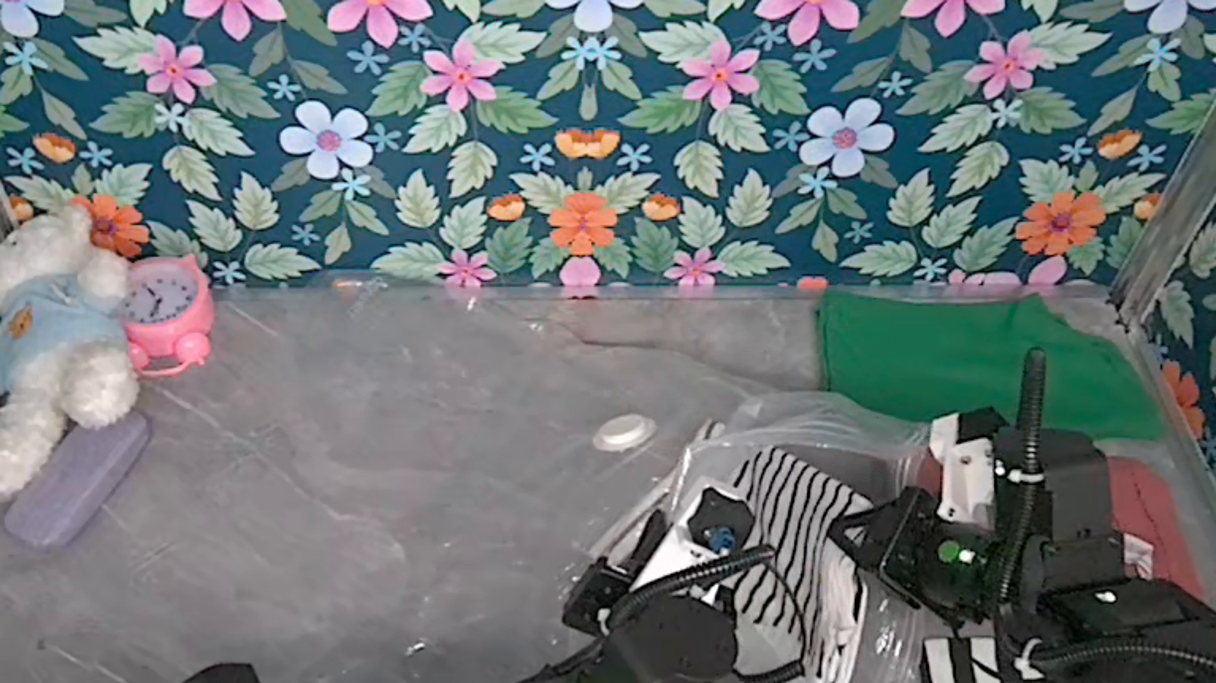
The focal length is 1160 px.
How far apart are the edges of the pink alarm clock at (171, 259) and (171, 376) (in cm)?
13.2
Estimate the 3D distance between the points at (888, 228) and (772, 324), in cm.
15.5
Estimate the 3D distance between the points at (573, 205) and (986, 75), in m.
0.41
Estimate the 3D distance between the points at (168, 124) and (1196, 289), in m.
1.03
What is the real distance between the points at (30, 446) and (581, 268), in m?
0.57
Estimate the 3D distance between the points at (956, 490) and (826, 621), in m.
0.14
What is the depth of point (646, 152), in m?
1.13
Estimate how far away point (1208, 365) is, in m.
1.15
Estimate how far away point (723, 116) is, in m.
1.10
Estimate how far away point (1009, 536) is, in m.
0.70
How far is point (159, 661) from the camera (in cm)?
96.8
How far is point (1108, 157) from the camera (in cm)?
114.4
